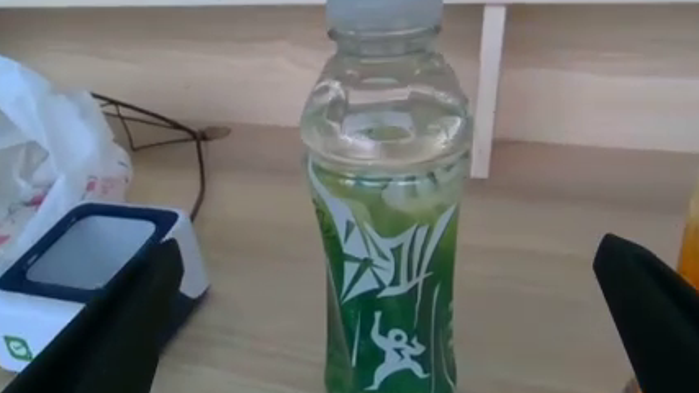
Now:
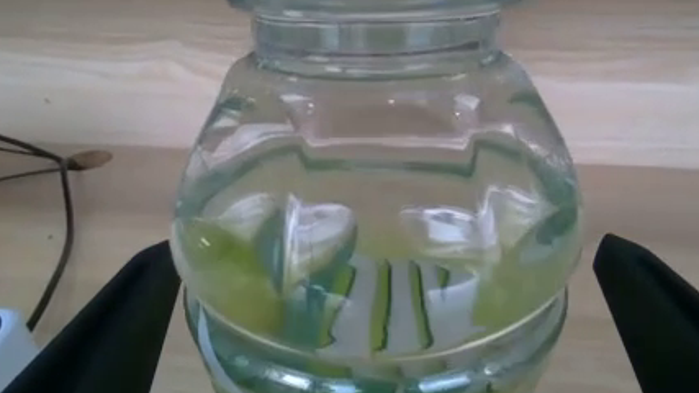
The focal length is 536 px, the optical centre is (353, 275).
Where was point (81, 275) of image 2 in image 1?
[210, 213]
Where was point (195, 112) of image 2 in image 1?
[294, 95]
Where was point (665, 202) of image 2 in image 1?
[678, 177]
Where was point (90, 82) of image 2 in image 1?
[219, 73]
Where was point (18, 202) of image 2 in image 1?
[163, 162]
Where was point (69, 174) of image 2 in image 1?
[201, 143]
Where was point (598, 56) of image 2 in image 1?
[621, 53]
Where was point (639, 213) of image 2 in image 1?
[653, 185]
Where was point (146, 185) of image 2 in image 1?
[256, 153]
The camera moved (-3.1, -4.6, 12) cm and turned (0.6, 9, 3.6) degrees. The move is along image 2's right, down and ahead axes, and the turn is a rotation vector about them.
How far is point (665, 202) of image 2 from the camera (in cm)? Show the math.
In image 1: (678, 177)
Lens distortion: small
Corrected for the turn = (678, 177) rotated by (-0.6, -9, -3.6) degrees = (566, 174)
Shift in x = 566 - 665 = -99 px
Pixels from centre = 566 - 353 = 213 px
Depth = (focal length * move right - pixels from centre * move ahead) / shift = (536 * (-3.1) - 213 * 12) / (-99) = (-1661.6 - 2556) / (-99) = -4217.6 / (-99) = 42.6 cm
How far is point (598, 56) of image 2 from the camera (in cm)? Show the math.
In image 1: (621, 53)
Lens distortion: small
Corrected for the turn = (621, 53) rotated by (-0.6, -9, -3.6) degrees = (509, 60)
Shift in x = 509 - 598 = -89 px
Pixels from centre = 509 - 353 = 156 px
Depth = (focal length * move right - pixels from centre * move ahead) / shift = (536 * (-3.1) - 156 * 12) / (-89) = (-1661.6 - 1872) / (-89) = -3533.6 / (-89) = 39.7 cm
